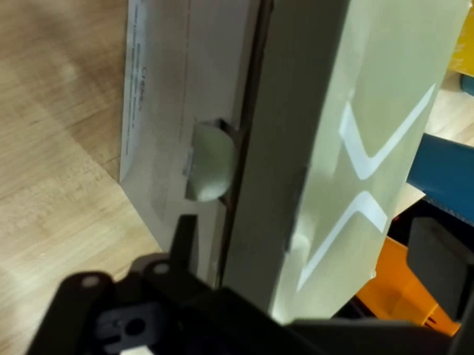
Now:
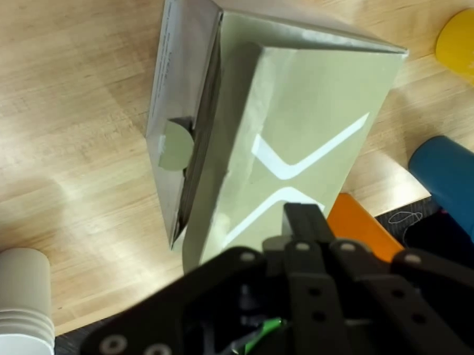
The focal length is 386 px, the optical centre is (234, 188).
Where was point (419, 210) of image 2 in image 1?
hidden
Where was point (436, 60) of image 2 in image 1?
hidden
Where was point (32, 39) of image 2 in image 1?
out of view
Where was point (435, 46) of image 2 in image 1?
hidden
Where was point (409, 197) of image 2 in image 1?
[401, 205]
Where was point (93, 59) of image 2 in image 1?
[40, 98]
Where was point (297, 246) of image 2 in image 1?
on the gripper
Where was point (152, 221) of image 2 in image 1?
hidden
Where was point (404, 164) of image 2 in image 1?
hidden
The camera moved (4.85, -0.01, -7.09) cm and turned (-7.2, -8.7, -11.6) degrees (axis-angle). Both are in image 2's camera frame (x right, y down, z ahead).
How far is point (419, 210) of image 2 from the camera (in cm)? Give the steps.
Match in image 1: hidden, so can't triangulate
Depth ≈ 204.7 cm
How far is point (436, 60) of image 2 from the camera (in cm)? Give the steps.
Match in image 1: hidden, so can't triangulate
Depth ≈ 42.7 cm
